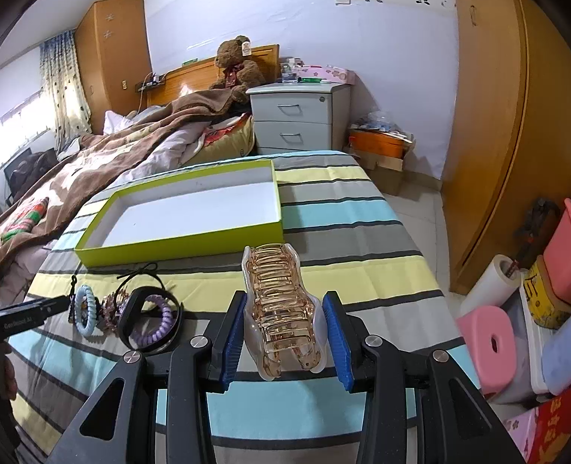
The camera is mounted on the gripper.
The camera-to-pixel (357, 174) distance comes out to 34.2cm.
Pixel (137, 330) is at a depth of 16.3cm.
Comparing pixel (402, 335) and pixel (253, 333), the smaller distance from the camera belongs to pixel (253, 333).
